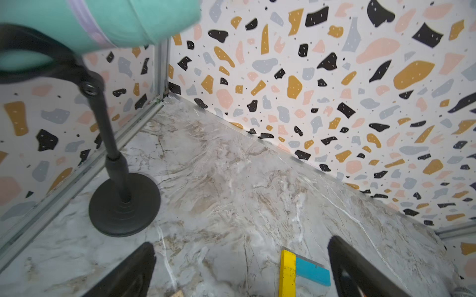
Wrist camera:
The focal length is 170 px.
tool-frame up/down offset to the black stand at x=107, y=133: Up 25 millimeters
lateral move to align with the black stand at x=107, y=133: Left 138 millimeters
tool tip to the black stand at x=107, y=133 along axis: 109 millimeters
